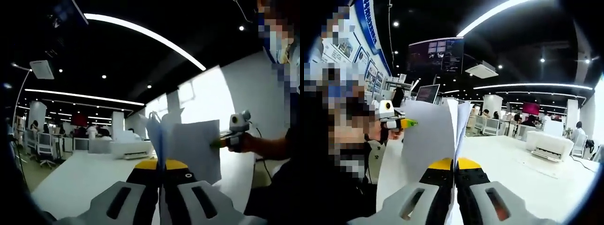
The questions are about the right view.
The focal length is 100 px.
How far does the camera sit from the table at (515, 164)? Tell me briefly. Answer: The depth of the table at (515, 164) is 368 millimetres.
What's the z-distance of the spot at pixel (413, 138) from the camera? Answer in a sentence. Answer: The range from the camera to the spot at pixel (413, 138) is 270 millimetres.
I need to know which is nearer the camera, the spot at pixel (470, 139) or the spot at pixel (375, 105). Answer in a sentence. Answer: Of the spot at pixel (470, 139) and the spot at pixel (375, 105), the lower depth value goes to the spot at pixel (375, 105).
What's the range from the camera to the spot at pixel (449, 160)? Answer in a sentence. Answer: From the lens, the spot at pixel (449, 160) is about 102 millimetres away.
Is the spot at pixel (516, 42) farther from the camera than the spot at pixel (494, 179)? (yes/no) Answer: Yes
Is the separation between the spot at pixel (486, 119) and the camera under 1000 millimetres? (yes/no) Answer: No
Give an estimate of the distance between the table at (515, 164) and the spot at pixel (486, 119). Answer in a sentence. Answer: The 3D distance between the table at (515, 164) and the spot at pixel (486, 119) comes to 2967 millimetres.
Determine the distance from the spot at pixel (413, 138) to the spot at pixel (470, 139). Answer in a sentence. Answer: Taking depth into account, the spot at pixel (413, 138) and the spot at pixel (470, 139) are 561 millimetres apart.
